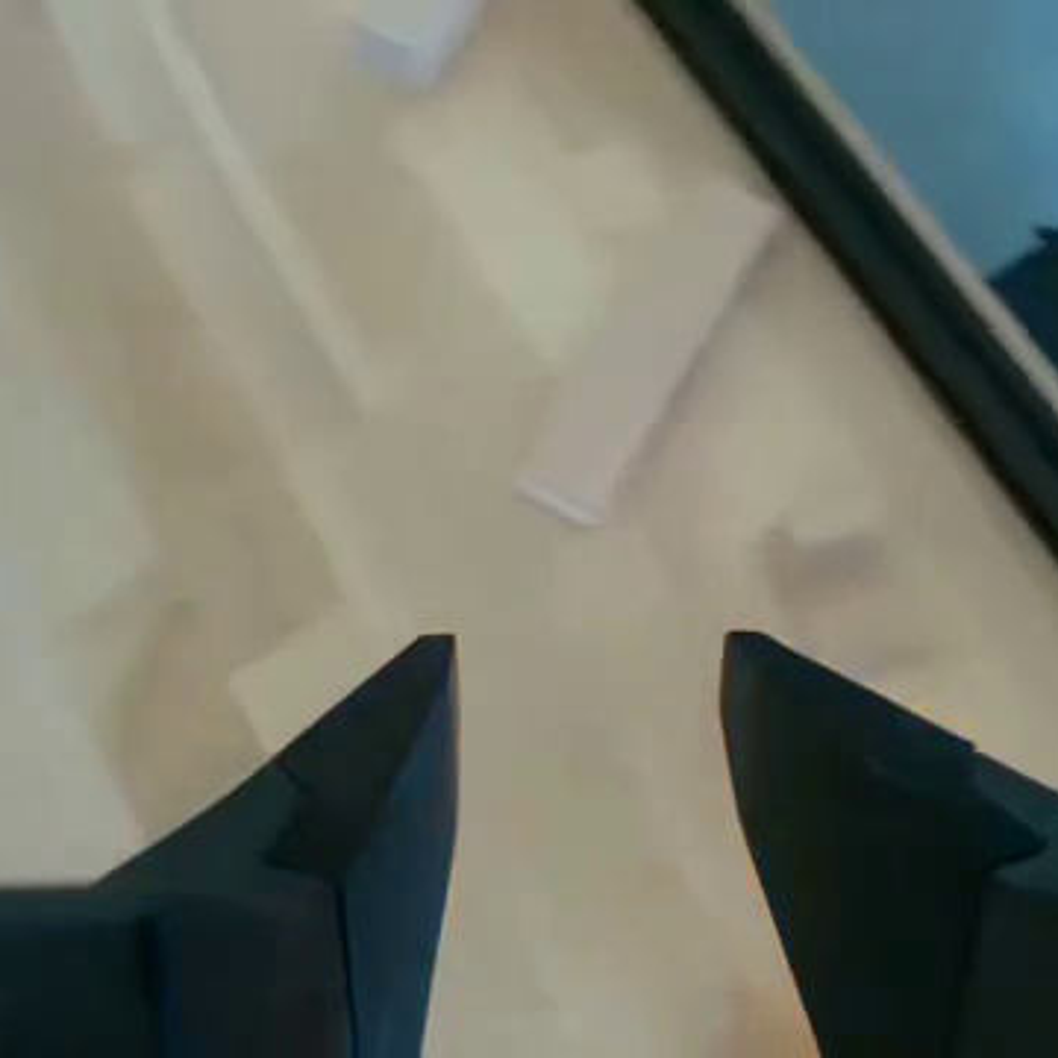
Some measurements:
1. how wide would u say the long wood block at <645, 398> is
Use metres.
Roughly 0.033 m.
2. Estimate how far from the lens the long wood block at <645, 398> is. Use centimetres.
Depth: 30.6 cm.
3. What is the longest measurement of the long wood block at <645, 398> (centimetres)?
12.5 cm or so.
